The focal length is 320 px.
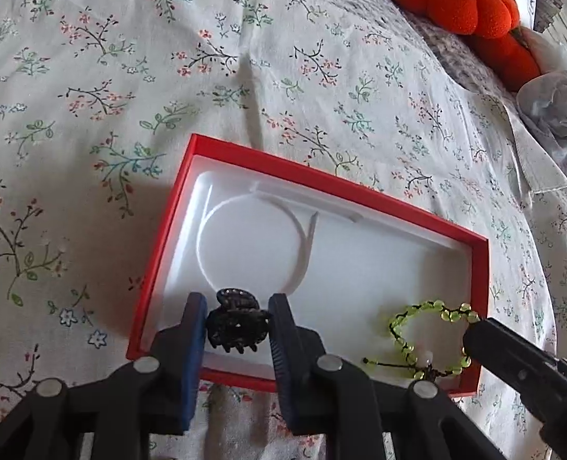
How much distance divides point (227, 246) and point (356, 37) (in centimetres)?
29.7

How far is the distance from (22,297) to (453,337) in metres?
0.223

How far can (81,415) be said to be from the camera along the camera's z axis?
2.21 inches

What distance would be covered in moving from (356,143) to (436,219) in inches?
4.65

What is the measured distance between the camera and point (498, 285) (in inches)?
10.91

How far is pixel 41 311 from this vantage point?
11.6 cm

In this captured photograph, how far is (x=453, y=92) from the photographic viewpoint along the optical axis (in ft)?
1.263

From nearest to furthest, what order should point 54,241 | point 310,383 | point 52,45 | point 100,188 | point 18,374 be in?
point 310,383 → point 18,374 → point 54,241 → point 100,188 → point 52,45

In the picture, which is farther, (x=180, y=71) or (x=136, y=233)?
(x=180, y=71)

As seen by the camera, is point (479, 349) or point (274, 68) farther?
point (274, 68)

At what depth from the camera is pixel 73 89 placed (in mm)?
180

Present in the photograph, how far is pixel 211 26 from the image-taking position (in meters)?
0.242

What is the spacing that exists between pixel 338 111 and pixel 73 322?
267 millimetres

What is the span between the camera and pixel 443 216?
10.32 inches

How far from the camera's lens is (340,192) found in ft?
0.521

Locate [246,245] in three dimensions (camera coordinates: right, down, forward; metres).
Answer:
(-0.016, 0.007, 0.142)

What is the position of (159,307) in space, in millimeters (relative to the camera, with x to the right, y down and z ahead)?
(-47, 30, 113)

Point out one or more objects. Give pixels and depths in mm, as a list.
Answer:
- red box (353,193): 158 mm
